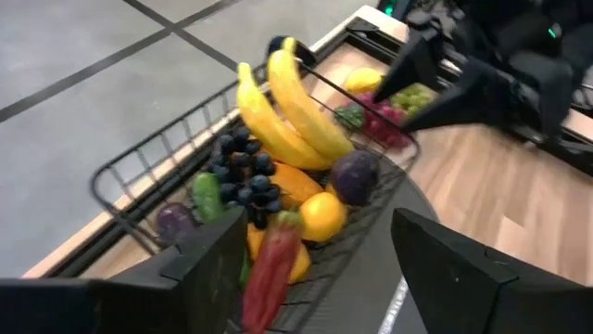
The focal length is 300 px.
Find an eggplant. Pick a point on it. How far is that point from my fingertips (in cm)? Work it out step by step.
Where the fingertips would meet: pixel (326, 222), depth ≈ 11.0 cm
Eggplant: pixel (355, 170), depth ≈ 33.1 cm
Ahead = object depth - fingertip depth = 33.1 - 11.0 = 22.1 cm
Right of the fingertips ≈ 5.2 cm
Down from the fingertips ≈ -1.9 cm
Distance = √(ahead² + right² + down²) = √(22.1² + 5.2² + (-1.9)²) = 22.8 cm
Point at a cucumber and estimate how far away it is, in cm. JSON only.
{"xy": [207, 186], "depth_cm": 33.2}
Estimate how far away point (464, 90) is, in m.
0.231
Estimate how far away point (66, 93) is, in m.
1.491
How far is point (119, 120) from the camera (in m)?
1.457
